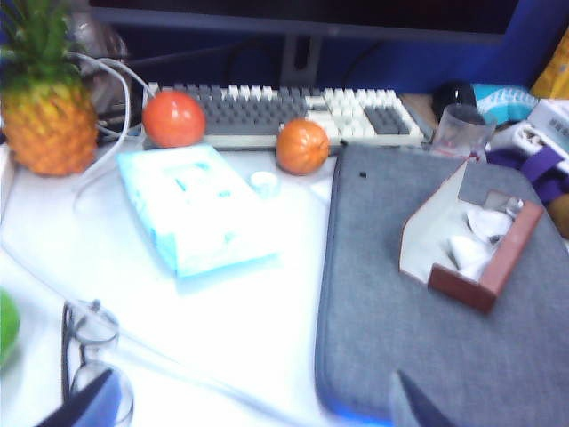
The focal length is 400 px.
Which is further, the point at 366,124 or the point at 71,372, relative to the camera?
the point at 366,124

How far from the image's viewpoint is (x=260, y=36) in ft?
2.248

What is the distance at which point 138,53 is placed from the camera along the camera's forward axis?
640 millimetres

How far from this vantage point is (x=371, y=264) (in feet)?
1.374

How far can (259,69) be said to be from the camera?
2.375ft

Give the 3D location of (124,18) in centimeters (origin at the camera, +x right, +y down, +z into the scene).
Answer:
(-20.4, -23.8, 49.1)

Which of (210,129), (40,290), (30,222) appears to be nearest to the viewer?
(40,290)

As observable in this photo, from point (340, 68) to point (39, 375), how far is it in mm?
652

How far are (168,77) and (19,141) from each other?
28.6 centimetres

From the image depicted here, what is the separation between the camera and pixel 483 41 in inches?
25.69

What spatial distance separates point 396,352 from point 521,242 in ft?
0.599

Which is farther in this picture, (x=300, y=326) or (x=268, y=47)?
(x=268, y=47)

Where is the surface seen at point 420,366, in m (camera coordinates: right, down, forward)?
(0.106, 0.125, 0.333)

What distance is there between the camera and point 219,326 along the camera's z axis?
0.368 m

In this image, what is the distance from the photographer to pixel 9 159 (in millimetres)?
485

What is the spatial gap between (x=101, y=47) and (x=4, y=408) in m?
0.446

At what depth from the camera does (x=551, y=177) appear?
0.586 meters

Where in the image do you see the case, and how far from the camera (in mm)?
[471, 245], 426 mm
